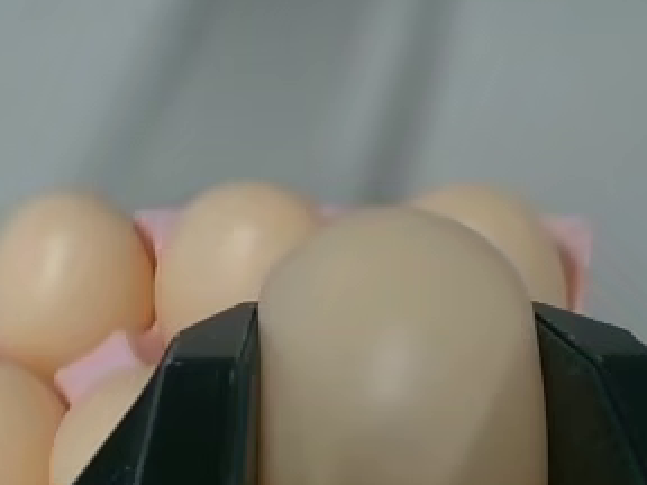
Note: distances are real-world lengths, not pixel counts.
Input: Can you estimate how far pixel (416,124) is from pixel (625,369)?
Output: 16.9 cm
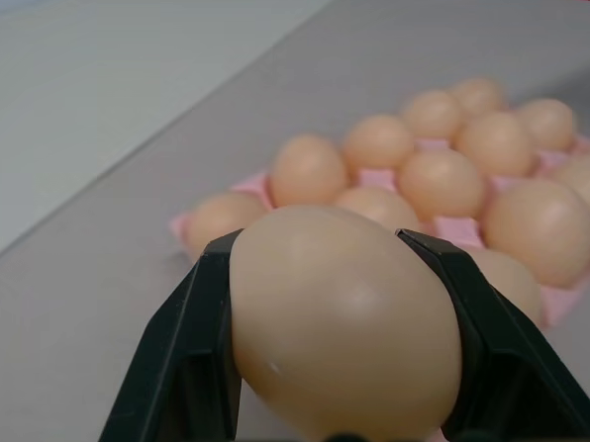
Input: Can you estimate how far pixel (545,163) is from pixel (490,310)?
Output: 17.1 cm
